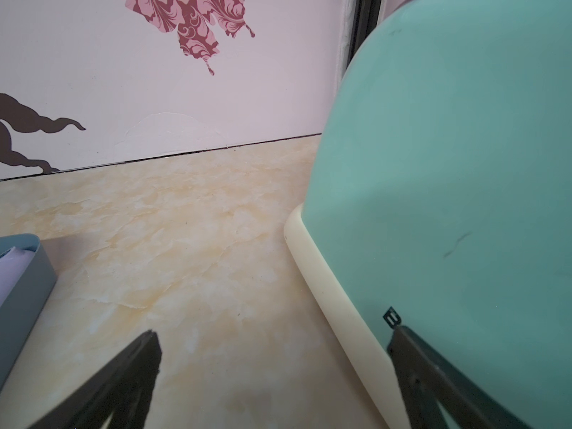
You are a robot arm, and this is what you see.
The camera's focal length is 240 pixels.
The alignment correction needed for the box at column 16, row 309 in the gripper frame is 20 cm to the left and 6 cm down.
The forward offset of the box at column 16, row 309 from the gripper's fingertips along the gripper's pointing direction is 7 cm.
